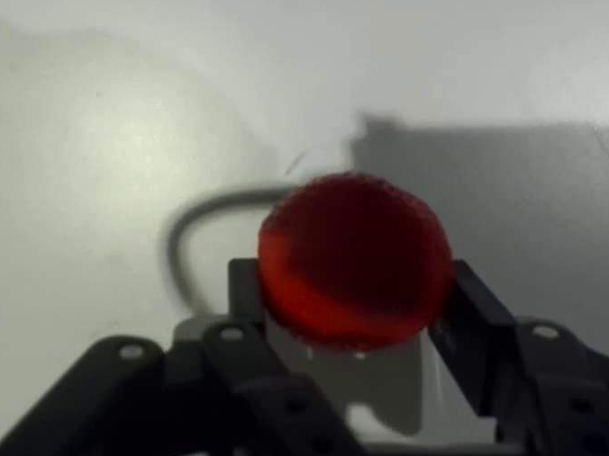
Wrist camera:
width (the red ball at (354, 254)) (cm): 4
